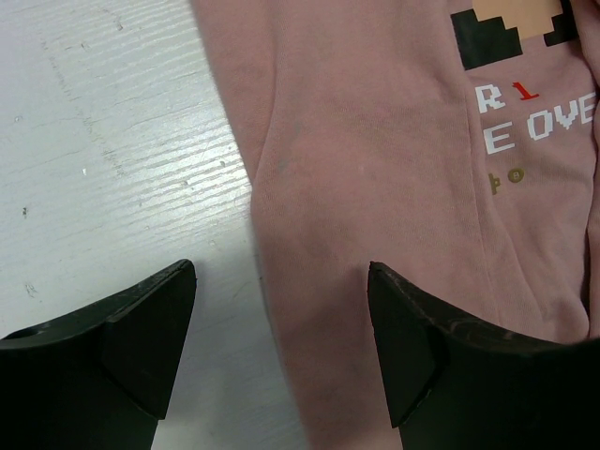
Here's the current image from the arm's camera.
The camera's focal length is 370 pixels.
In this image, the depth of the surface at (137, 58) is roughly 16.0 cm.
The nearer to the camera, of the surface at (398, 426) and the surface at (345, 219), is the surface at (398, 426).
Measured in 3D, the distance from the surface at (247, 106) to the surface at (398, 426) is 13.2 cm.
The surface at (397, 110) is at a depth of 16.9 cm.
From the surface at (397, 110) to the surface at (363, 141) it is 2.2 cm.
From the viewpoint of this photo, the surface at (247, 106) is 15.9 cm away.
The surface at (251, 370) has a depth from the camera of 16.9 cm.
